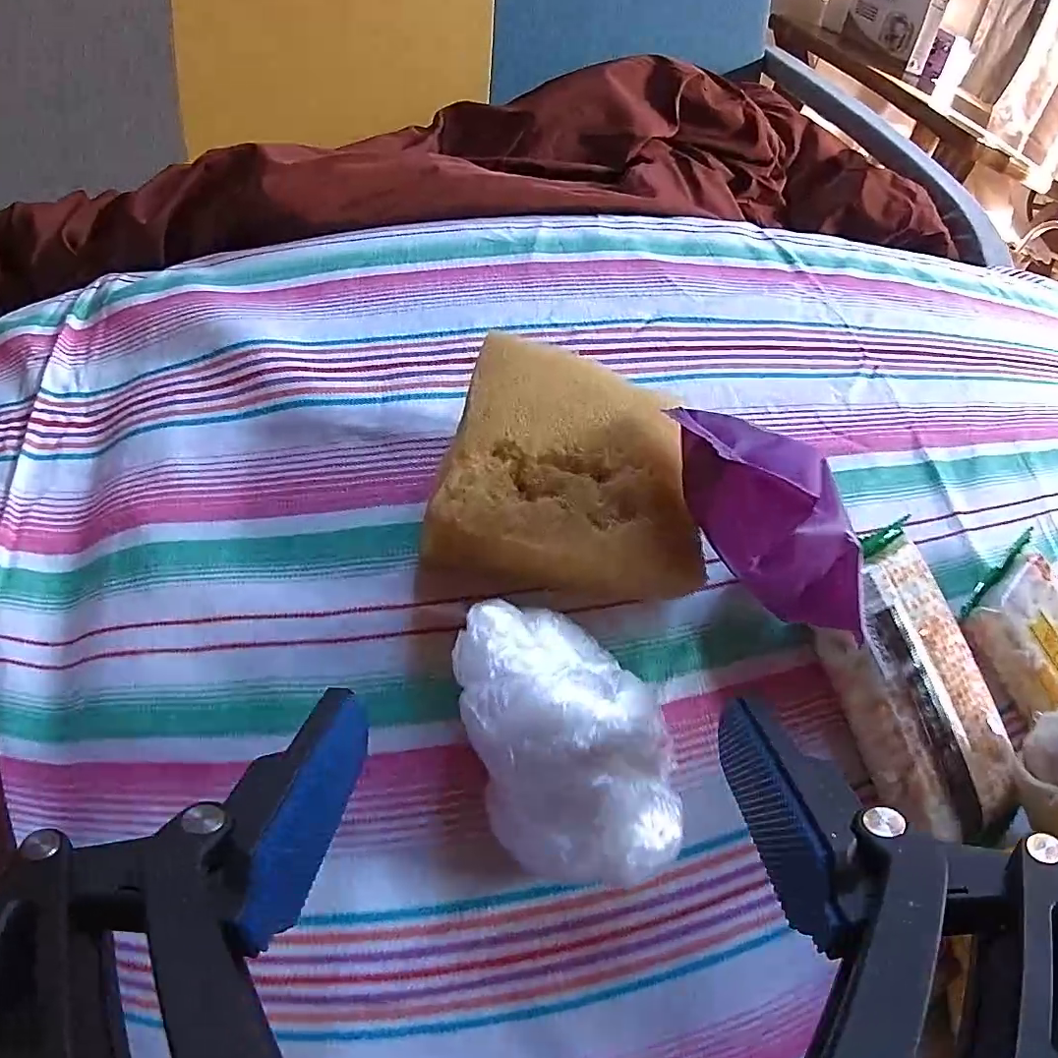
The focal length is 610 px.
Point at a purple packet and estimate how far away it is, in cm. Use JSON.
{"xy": [772, 527], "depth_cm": 12.9}
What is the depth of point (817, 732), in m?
0.153
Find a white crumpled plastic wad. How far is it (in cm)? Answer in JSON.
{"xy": [565, 763], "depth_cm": 11.2}
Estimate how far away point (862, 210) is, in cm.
41.2
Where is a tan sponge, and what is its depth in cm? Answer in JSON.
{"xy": [556, 478], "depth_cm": 14.6}
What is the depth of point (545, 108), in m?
0.342
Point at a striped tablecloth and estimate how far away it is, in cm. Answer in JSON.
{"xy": [202, 458], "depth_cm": 17.0}
